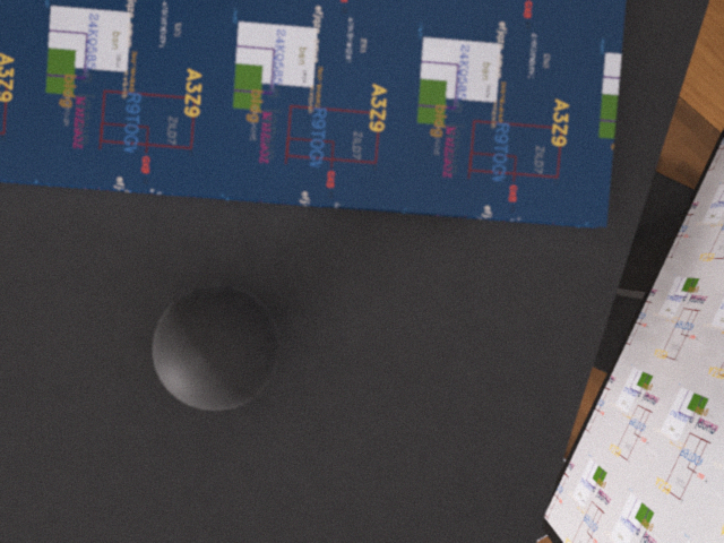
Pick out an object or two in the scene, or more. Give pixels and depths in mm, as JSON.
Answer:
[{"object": "monitor", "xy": [657, 384], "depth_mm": 533}]

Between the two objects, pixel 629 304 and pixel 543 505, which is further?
pixel 629 304

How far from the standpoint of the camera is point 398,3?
25.2cm

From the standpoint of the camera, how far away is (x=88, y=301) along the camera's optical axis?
263mm

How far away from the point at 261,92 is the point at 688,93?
1.432 meters

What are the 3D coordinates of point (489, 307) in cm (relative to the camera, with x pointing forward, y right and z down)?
(26.7, 4.8, 1.3)

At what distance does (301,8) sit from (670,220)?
625mm

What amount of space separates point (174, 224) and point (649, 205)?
2.067ft

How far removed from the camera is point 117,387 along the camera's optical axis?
26.4 centimetres

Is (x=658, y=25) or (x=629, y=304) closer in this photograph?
(x=658, y=25)

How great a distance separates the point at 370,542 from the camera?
26.9cm

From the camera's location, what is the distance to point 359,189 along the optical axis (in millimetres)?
253

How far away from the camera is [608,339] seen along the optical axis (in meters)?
0.767

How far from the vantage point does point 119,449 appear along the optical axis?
0.265 m

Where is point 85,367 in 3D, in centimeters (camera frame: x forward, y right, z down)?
(26.4, -10.3, 3.6)

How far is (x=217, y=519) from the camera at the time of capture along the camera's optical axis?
0.267 m

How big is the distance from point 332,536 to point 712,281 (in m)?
0.384

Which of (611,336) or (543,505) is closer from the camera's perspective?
(543,505)
